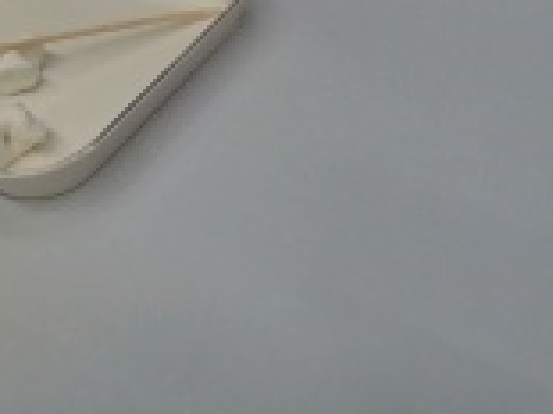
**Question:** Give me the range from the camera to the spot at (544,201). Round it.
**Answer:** Close to 25 cm.

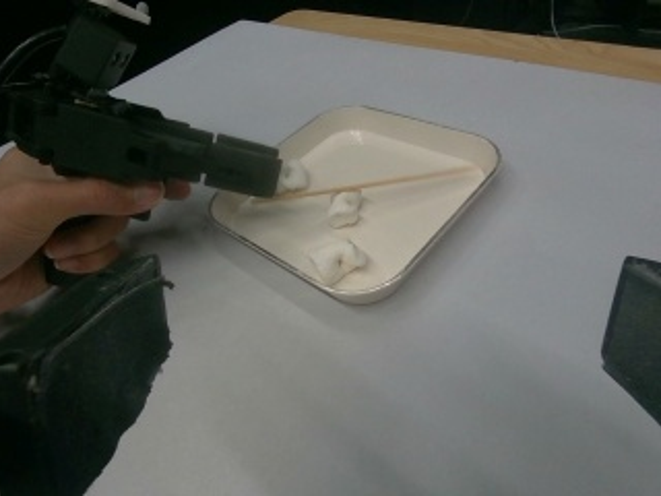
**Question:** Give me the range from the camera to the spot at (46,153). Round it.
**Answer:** Close to 22 cm.

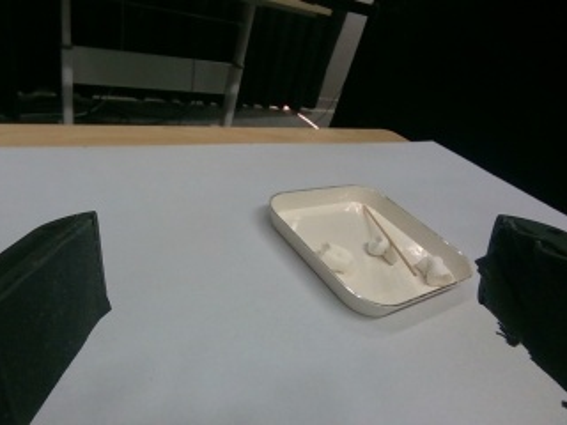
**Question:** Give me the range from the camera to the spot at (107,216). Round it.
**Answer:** Close to 30 cm.

